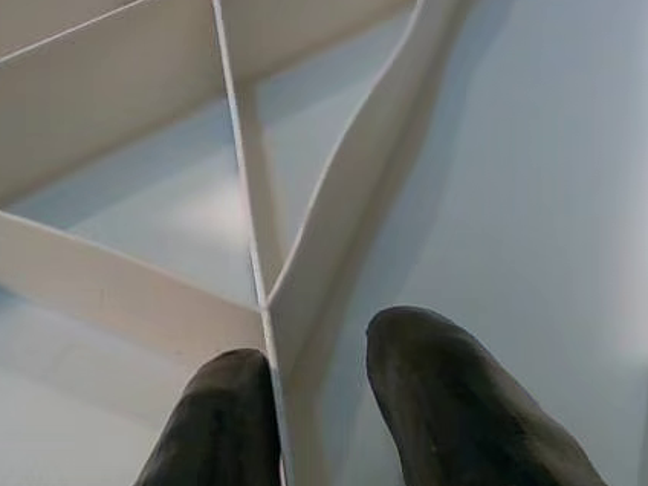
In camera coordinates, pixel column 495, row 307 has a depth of 12.6 centimetres.
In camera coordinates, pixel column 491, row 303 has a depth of 12.7 centimetres.
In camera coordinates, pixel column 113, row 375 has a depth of 11.8 centimetres.
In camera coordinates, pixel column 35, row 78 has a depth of 13.7 centimetres.
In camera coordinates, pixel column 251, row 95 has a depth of 16.5 centimetres.
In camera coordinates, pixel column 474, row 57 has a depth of 17.4 centimetres.
